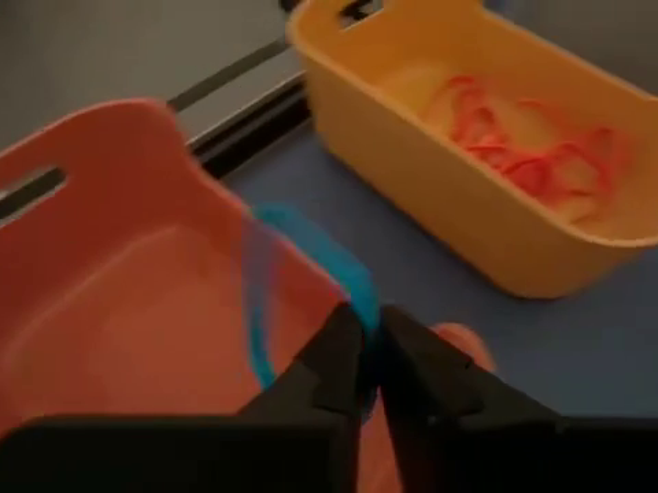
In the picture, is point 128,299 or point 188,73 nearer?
point 128,299

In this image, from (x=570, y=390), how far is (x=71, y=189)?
25.4cm

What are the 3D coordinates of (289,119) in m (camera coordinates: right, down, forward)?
(-0.026, -0.083, 0.292)

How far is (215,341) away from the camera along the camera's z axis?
21.8 cm

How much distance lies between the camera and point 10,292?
20.7cm

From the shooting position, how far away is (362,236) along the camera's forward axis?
0.254 m

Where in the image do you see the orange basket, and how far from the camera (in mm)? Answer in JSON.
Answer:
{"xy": [69, 286], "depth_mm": 229}

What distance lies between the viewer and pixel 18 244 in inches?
7.95

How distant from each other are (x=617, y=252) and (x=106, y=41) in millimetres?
2063

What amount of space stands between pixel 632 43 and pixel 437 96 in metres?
0.130

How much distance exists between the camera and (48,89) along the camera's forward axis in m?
1.627

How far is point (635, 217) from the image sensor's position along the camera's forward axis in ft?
0.769

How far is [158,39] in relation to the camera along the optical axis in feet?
5.838

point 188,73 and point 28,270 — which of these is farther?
point 188,73

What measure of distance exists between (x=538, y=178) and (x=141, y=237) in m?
0.228

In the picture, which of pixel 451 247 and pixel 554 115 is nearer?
pixel 451 247

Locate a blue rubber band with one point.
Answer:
(288, 274)

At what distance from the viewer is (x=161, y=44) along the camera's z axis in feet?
5.769

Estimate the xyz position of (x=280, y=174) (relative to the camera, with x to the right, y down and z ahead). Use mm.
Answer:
(-30, -45, 278)
